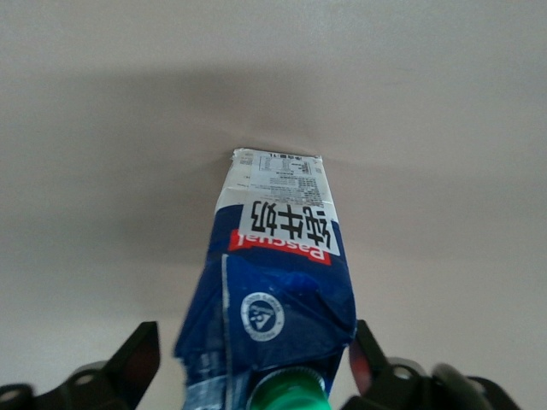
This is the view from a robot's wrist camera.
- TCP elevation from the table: 154 millimeters.
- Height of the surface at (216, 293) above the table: 176 millimeters.
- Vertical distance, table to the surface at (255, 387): 197 millimeters.
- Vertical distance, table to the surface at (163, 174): 0 millimeters.
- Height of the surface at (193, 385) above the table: 199 millimeters.
